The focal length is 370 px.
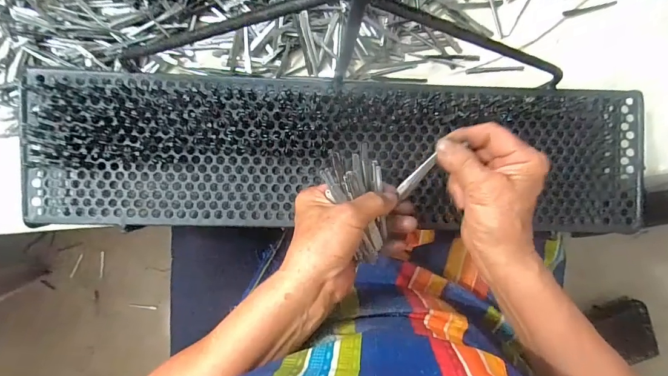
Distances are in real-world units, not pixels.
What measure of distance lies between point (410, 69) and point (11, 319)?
1100 millimetres

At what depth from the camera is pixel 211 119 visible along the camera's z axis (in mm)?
358

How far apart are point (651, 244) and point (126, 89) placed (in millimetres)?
1343

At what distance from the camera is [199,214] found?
1.167ft

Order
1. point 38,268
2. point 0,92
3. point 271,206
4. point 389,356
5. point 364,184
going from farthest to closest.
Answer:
point 38,268, point 0,92, point 271,206, point 364,184, point 389,356

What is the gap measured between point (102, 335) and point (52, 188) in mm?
785

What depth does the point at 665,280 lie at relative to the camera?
106.5 centimetres

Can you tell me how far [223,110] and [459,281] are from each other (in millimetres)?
325

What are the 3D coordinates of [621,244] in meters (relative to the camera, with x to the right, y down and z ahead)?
(0.841, 0.164, 1.075)

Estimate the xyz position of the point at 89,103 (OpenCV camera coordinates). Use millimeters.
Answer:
(-230, -79, 349)

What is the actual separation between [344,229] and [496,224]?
0.115 metres

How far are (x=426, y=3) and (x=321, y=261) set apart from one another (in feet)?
1.085

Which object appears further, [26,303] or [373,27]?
[26,303]

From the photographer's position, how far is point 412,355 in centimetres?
24.6

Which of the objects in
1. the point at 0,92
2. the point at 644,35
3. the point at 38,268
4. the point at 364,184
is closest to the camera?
the point at 364,184

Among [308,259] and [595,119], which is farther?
[595,119]

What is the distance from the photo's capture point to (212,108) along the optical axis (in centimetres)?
35.8

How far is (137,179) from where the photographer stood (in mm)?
354

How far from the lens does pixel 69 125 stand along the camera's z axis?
342 millimetres

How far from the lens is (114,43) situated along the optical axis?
0.393 meters

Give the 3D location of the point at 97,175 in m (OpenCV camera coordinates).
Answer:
(-0.225, -0.012, 0.351)

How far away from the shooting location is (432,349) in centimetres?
25.6
